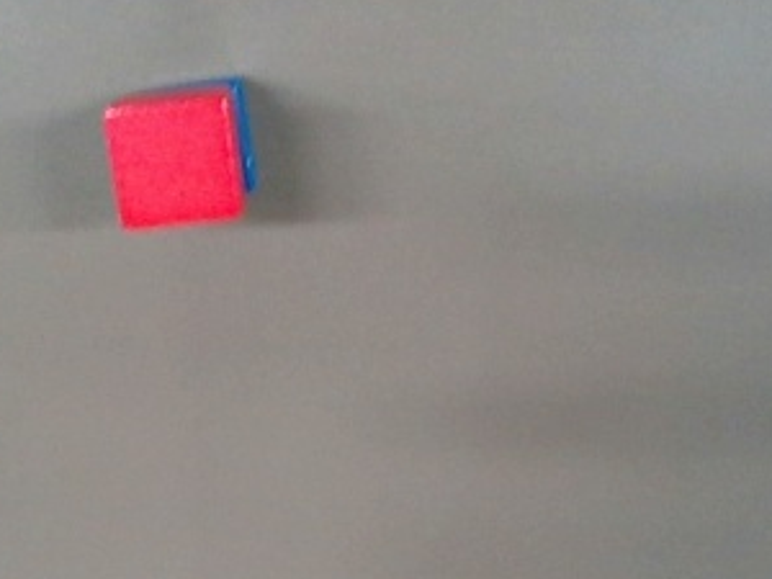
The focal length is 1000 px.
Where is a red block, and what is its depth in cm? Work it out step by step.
Position in the image: (173, 140)
Endpoints: (167, 90), (182, 225)
Size in pixels = √((182 − 167)² + (225 − 90)²) = 136 px
Physical size ≈ 5.4 cm
Distance from the camera = focal length × physical size / size in pixels = 1000 × 5.4 / 136 = 39.7 cm
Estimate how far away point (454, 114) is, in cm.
47.7
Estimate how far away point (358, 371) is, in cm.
52.7
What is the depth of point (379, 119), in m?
0.48
